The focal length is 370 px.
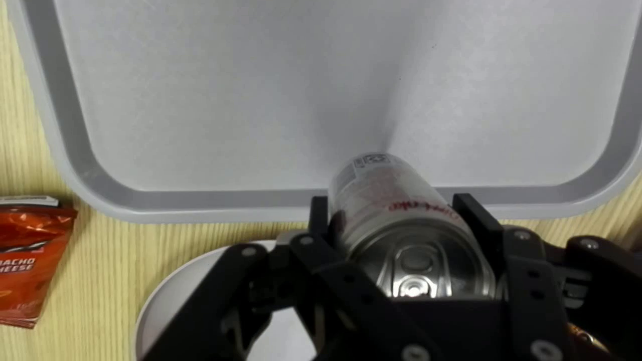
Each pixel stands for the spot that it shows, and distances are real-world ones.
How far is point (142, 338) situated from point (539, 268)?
0.336 metres

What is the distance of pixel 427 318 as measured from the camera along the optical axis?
0.086 m

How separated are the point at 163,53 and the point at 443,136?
0.202 metres

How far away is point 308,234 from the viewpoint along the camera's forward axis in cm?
12.4

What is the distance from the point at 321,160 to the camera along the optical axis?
27.2 centimetres

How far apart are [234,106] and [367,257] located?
0.565 ft

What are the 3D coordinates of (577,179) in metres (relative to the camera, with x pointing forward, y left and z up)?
(0.271, -0.187, -0.003)

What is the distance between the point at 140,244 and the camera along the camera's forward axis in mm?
303

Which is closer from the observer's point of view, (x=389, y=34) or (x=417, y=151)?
(x=389, y=34)

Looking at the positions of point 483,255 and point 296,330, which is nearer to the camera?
point 483,255

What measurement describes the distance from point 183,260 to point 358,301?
0.853 feet

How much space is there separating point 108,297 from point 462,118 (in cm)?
33.0

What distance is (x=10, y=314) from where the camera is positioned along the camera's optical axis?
0.999 ft

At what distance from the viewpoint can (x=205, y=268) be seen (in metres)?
0.300

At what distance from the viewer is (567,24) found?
23.5 cm

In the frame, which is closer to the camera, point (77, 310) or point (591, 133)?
point (591, 133)

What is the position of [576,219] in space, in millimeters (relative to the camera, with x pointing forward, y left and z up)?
(286, -196, -34)

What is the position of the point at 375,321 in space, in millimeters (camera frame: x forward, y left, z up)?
(77, -11, -30)

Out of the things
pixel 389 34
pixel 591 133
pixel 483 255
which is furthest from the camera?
pixel 591 133

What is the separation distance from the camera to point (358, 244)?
0.127 metres

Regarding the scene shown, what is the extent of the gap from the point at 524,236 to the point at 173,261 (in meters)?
0.275

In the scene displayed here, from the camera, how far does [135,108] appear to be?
26.1 centimetres

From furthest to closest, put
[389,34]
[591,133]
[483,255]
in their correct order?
[591,133], [389,34], [483,255]
